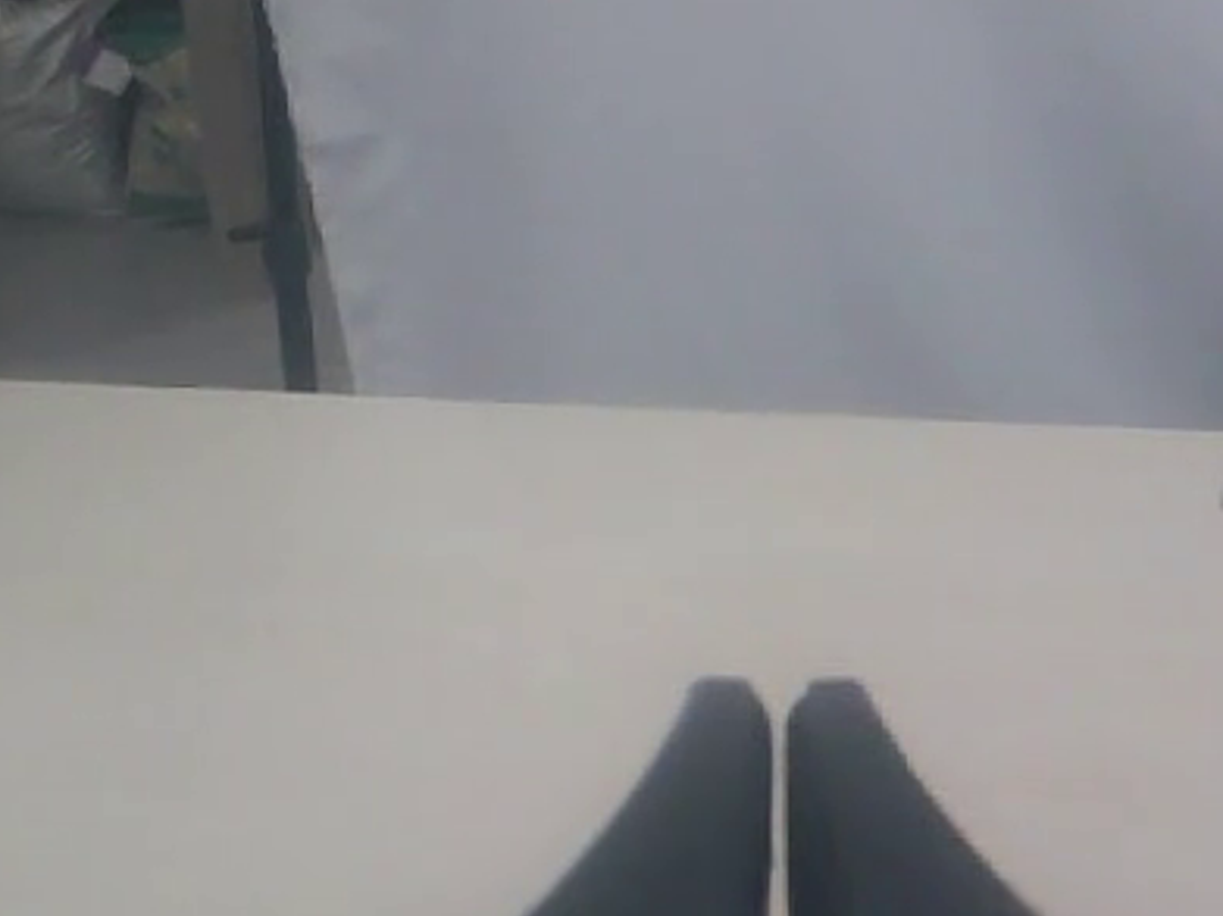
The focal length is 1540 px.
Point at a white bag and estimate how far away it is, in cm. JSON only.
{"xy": [35, 132], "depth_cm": 306.8}
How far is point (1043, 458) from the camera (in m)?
0.721
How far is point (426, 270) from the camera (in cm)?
101.4
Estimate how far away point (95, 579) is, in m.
0.581
